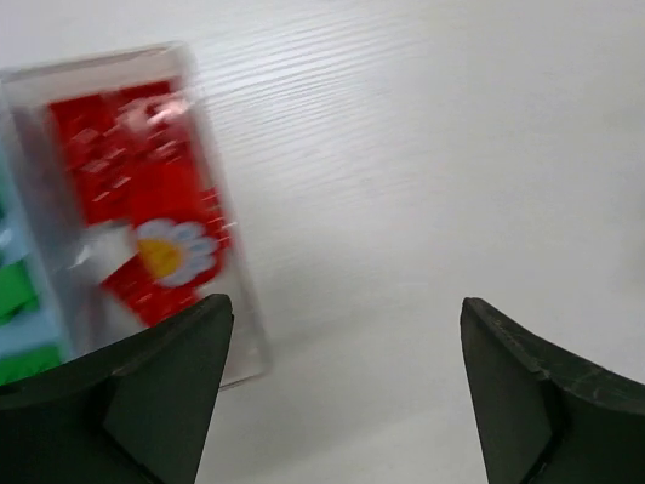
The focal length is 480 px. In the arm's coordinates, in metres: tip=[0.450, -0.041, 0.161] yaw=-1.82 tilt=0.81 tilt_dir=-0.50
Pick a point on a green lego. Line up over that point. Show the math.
Green lego: at (10, 295)
Spot straight below the gripper: (293, 256)
Gap right in the picture ≈ -0.141 m
Gap up in the picture ≈ -0.011 m
Picture right, in the arm's axes = (cos(yaw), sin(yaw)) = (cos(-1.82), sin(-1.82)) = (-0.247, -0.969)
Picture up, in the arm's axes = (-sin(yaw), cos(yaw)) = (0.969, -0.247)
Move = gap right · picture right + gap up · picture up = -0.141 · (-0.247, -0.969) + (-0.011) · (0.969, -0.247) = (0.024, 0.139) m
New position = tip + move = (0.450, -0.041) + (0.024, 0.139) = (0.474, 0.098) m
Length of the move = √(0.024² + 0.139²) = 0.141 m
Lined up already (within 0.02 m)? 0.141 ≥ 0.02, so no
